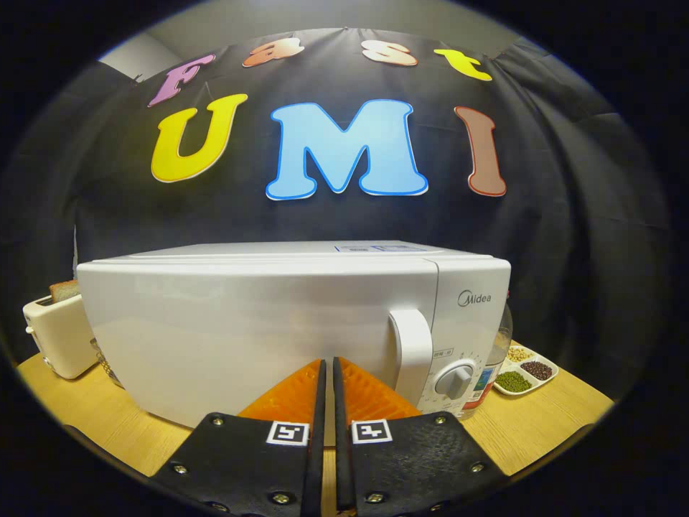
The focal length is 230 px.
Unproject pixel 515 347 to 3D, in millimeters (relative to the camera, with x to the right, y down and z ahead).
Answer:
(345, 194, 343)

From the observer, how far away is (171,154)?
45.1 cm

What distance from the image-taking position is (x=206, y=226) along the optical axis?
477 mm

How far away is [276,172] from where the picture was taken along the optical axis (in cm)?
46.7

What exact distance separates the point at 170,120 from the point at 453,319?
87.3 cm

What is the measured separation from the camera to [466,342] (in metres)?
0.150

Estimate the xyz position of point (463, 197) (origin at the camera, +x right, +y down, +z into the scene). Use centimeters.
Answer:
(27.9, -16.6, 48.5)

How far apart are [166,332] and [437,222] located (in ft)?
1.689

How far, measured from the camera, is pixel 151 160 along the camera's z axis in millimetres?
448

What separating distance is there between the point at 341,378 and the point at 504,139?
2.490 ft

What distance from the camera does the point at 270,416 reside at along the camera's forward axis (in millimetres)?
71

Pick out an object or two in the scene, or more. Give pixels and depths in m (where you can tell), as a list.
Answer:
- white microwave [296,323]: 0.134 m
- wooden table [553,416]

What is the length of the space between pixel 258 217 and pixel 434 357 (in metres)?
0.452

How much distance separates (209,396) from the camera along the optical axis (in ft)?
0.441

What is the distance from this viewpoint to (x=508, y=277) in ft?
0.483

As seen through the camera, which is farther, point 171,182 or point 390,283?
point 171,182

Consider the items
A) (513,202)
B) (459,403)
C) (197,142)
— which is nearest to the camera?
(459,403)
